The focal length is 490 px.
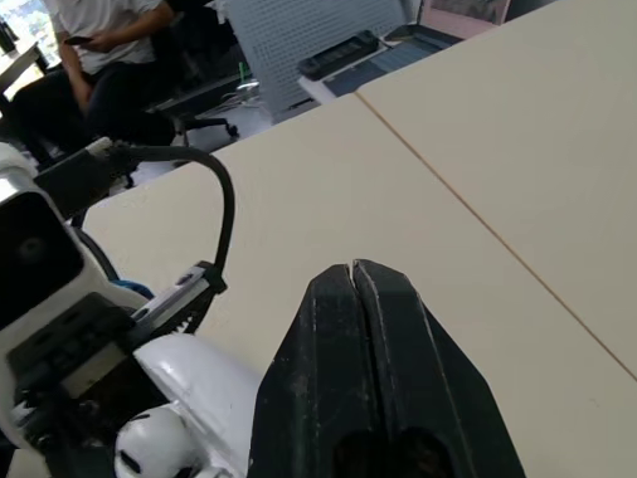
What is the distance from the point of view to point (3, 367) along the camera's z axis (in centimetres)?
14.4

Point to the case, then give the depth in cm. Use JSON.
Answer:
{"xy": [191, 409], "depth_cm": 10.6}

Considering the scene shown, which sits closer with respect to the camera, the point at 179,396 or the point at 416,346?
the point at 416,346

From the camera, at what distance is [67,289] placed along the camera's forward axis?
0.15m

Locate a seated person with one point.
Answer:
[97, 22]

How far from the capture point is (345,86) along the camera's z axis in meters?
1.01

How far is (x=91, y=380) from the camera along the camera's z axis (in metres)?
0.15

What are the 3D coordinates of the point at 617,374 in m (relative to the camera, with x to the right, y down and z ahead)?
(0.160, 0.072, 0.256)

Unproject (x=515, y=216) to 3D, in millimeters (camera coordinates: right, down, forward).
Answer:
(152, -17, 370)

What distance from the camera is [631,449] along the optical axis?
0.748ft

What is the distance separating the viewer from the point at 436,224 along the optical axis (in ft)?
1.28

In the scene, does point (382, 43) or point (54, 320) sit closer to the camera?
point (54, 320)

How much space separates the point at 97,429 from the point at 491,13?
2.992 ft

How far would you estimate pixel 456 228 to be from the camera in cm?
38.1

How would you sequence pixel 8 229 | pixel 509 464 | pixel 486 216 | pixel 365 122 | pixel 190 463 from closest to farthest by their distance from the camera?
1. pixel 509 464
2. pixel 190 463
3. pixel 8 229
4. pixel 486 216
5. pixel 365 122

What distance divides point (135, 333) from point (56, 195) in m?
0.05

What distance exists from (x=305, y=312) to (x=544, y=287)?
0.28 meters

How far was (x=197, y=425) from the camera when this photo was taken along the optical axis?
105 mm
